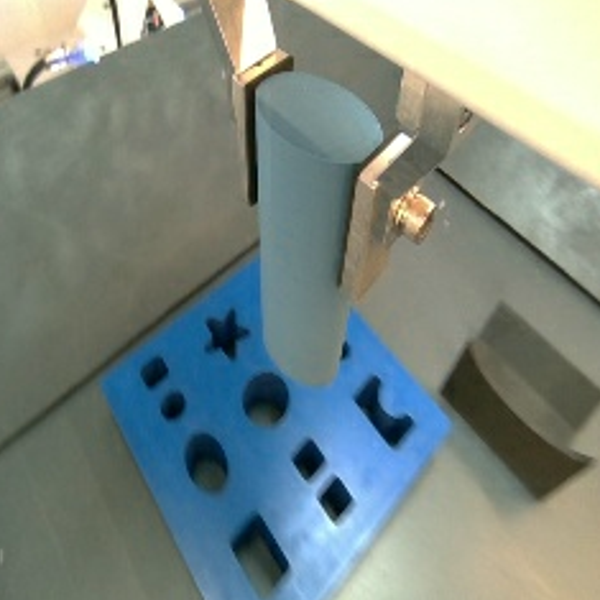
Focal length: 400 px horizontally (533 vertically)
Where in the image do you see a blue block, and how far from the camera (in mm)?
Answer:
(292, 453), 339 millimeters
From this vantage point, how far off is the spot at (24, 294)? Roughly is fine. Reply in plain English.
Answer:
That's 367 millimeters.
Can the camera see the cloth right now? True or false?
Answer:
false
